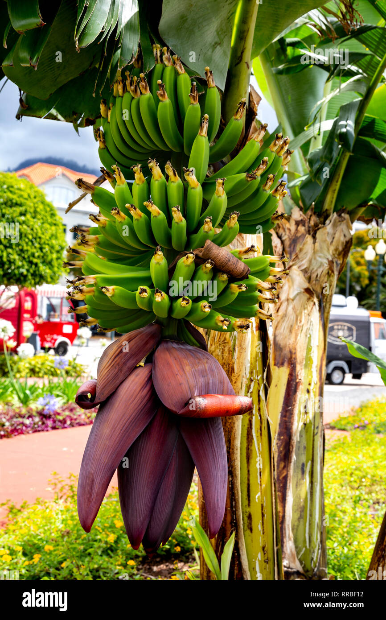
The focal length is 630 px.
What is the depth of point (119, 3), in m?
1.268
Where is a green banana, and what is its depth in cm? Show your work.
Position in the image: (212, 105)
Edges: (208, 67), (212, 141)
Size in the image = √((212 − 208)² + (141 − 67)²) = 74 px
True size ≈ 15.6 cm
Distance from the camera = focal length × true size / size in the image = 630 × 15.6 / 74 = 132.8 cm
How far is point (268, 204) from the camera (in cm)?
134.8
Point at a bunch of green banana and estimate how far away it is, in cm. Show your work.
Position in the image: (167, 288)
Edges: (68, 283), (275, 295)
Size in the image = √((275 − 68)² + (295 − 283)²) = 207 px
True size ≈ 38.8 cm
Distance from the camera = focal length × true size / size in the image = 630 × 38.8 / 207 = 118.1 cm
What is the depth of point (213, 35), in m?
1.452
